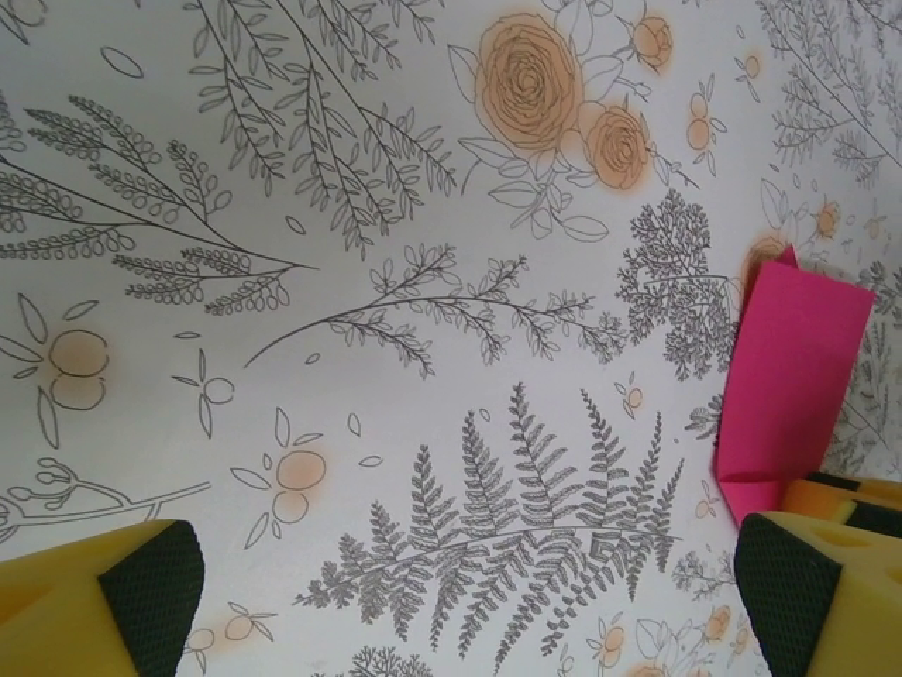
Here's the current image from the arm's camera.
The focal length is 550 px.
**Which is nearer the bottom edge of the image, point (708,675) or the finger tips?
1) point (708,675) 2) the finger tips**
1) point (708,675)

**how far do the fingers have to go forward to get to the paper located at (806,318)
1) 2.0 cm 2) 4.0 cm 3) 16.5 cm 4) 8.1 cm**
3) 16.5 cm

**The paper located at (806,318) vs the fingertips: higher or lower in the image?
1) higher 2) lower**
1) higher

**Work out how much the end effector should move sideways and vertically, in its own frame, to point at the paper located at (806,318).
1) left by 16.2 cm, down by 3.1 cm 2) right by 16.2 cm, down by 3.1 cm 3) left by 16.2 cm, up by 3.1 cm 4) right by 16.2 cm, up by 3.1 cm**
2) right by 16.2 cm, down by 3.1 cm

